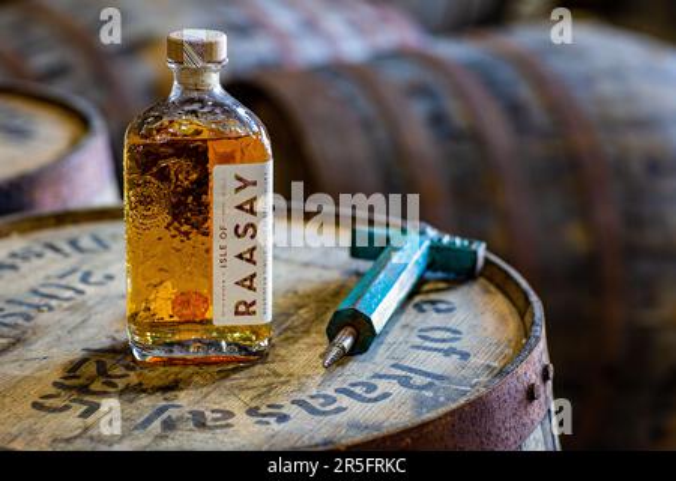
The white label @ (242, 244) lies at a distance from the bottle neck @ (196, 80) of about 0.1 metres.
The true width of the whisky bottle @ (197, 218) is 0.1 metres.
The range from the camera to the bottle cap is 1.2 metres.
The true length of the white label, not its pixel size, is 0.1 metres.
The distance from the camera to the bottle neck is 1.2 metres.
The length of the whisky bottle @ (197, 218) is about 0.2 metres.
